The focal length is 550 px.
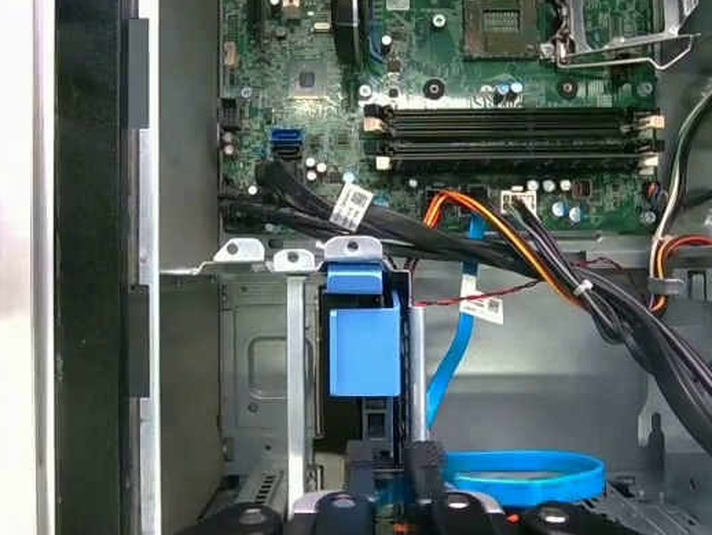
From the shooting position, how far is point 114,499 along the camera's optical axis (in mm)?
150

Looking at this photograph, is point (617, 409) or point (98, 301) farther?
point (617, 409)

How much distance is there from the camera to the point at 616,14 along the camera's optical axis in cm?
30.4

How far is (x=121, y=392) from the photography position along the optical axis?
0.152 m

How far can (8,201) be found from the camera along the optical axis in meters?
0.331

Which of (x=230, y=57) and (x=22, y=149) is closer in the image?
(x=230, y=57)

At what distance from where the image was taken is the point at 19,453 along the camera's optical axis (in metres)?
0.332

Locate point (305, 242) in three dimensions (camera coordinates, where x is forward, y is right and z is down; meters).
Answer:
(0.314, -0.029, -0.014)

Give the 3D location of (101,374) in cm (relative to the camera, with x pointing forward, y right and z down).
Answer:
(15.0, -7.0, 3.0)

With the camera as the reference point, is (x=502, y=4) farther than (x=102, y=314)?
Yes

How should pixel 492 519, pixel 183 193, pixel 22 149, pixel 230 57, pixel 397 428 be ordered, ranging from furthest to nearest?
pixel 22 149, pixel 230 57, pixel 183 193, pixel 397 428, pixel 492 519

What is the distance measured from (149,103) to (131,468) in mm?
104

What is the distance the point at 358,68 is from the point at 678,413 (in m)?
0.230

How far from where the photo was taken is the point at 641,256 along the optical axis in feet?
1.017

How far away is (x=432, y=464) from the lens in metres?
0.143

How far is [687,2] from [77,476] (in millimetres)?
341

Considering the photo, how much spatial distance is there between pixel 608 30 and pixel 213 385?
299 millimetres

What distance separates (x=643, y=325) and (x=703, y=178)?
0.134m

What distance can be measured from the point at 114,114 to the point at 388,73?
0.192m

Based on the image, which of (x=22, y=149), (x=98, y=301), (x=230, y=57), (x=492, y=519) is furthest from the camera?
(x=22, y=149)

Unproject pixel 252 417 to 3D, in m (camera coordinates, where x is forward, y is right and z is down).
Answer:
(0.322, -0.061, 0.088)

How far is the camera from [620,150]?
0.294m

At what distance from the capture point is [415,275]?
0.322 meters
